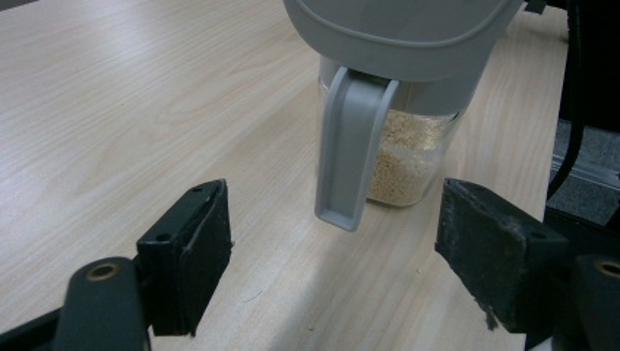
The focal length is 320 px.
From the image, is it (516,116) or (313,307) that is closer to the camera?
(313,307)

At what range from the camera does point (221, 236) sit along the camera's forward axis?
0.09m

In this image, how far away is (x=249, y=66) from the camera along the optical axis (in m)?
0.30

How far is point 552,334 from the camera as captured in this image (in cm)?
6.8

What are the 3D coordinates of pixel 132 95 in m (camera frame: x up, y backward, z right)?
(0.066, -0.262, -0.148)

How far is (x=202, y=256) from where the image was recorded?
7.7 cm

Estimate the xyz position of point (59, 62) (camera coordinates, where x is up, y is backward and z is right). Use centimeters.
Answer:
(10.8, -29.8, -23.8)

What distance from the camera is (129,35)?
33.7 cm

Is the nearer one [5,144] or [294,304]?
[294,304]

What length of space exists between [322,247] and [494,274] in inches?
4.05

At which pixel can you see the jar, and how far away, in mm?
(405, 157), 157 mm

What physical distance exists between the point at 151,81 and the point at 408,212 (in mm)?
241

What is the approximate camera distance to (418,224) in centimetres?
18.0

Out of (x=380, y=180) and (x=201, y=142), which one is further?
(x=201, y=142)

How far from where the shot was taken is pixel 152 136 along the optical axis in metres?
0.23

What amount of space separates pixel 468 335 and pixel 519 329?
8.3cm

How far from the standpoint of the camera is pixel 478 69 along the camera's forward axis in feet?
0.43

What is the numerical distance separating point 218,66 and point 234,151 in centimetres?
12.0
